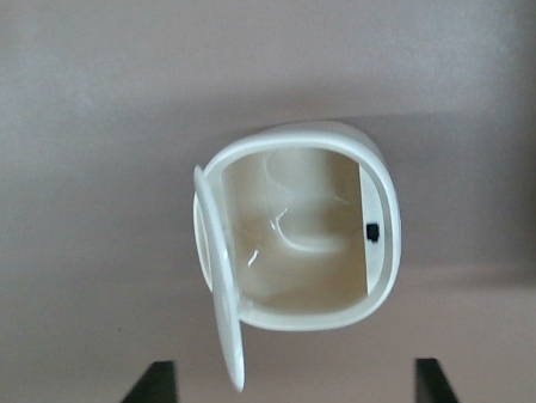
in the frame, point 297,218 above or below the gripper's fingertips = above
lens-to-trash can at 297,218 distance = 17 in
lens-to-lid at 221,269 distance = 11 in
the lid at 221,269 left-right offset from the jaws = left 2 in
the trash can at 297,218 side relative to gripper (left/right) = left
